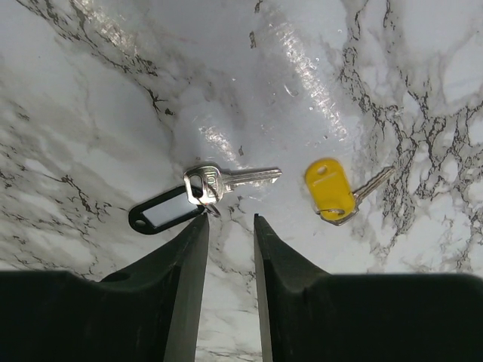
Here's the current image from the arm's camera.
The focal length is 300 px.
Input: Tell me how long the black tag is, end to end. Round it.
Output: Roughly 4 centimeters at its longest.
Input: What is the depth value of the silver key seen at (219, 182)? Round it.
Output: 16 centimeters from the camera.
